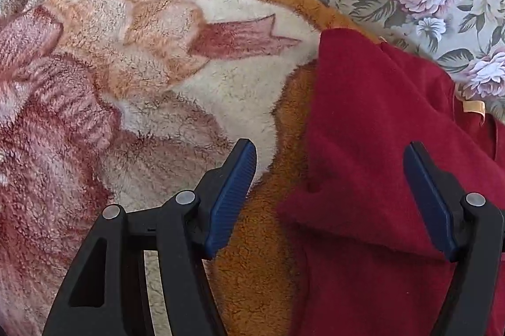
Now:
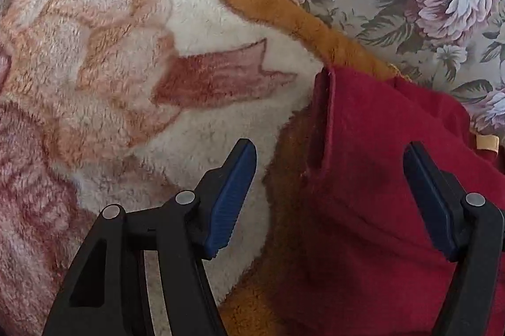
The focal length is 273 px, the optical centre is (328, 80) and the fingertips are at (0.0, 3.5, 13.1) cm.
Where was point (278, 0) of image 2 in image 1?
out of view
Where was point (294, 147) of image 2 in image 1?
[297, 90]
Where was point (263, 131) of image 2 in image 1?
[272, 77]
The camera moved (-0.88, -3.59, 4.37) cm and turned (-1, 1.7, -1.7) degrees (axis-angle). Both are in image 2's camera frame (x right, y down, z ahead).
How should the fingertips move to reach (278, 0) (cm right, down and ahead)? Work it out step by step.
In image 1: out of view, so can't triangulate
Estimated depth ≈ 20.7 cm
Right of the camera ≈ -4.0 cm
Down from the camera ≈ -6.4 cm
Offset = (right, down, depth) - fingertips = (-4.0, -6.4, 20.7) - (0.0, 3.5, 13.1) = (-4.0, -9.9, 7.6) cm
Between the fingers? no
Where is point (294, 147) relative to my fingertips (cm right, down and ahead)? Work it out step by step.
In image 1: (297, 90)
Lens distortion: small
With the camera's turn undone = (297, 90) rotated by (1, -1.7, 1.7) degrees = (289, 84)
Parallax in y = 84 - 147 = -63 px
Pixels from centre = 84 - 80 = 4 px
Depth = (focal length * move down - pixels from centre * move ahead) / parallax = (273 * (-3.59) - 4 * 4.37) / (-63) = (-980.07 - 17.48) / (-63) = -997.55 / (-63) = 15.8 cm
Right of the camera = (x - centre x) * depth / focal length = (294 - 328) * 15.8 / 273 = -2.0 cm
Down from the camera = (y - centre y) * depth / focal length = (147 - 80) * 15.8 / 273 = 3.9 cm
Offset = (right, down, depth) - fingertips = (-2.0, 3.9, 15.8) - (0.0, 3.5, 13.1) = (-2.0, 0.4, 2.7) cm
Between the fingers? no
